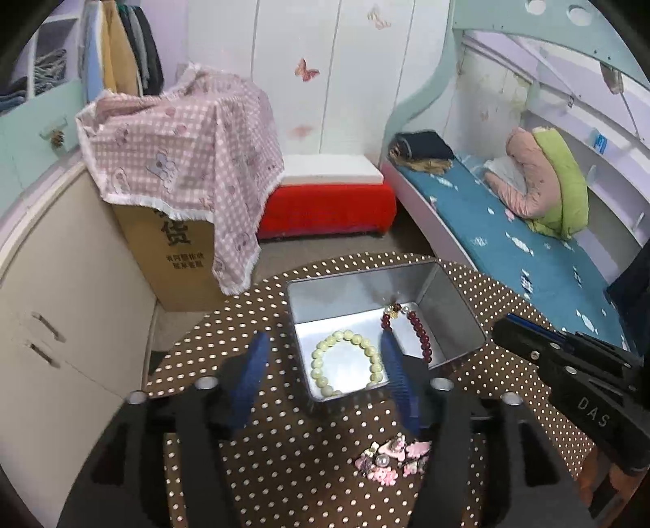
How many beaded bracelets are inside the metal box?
Two
Any idea how far the red bench at 325,207 is from the silver tin box at 459,308?
1093 millimeters
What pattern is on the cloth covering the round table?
The tablecloth is brown with small white polka dots.
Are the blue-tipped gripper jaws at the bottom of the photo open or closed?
Open
